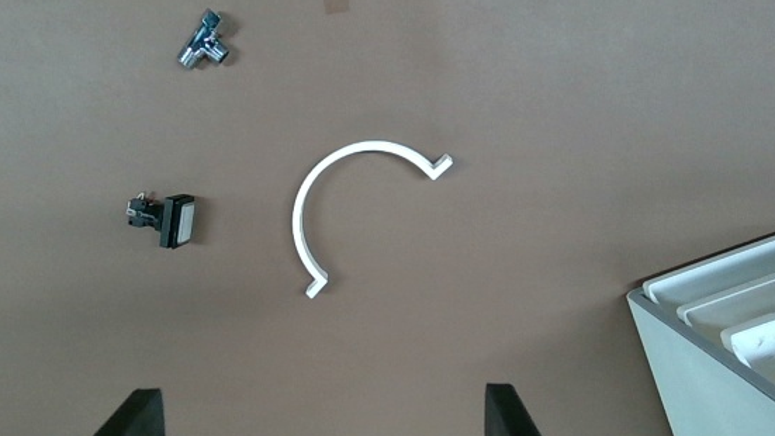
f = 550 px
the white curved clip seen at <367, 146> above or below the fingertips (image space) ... above
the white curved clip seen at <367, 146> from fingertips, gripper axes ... 1.6cm right / 7.3cm up / 38.4cm forward
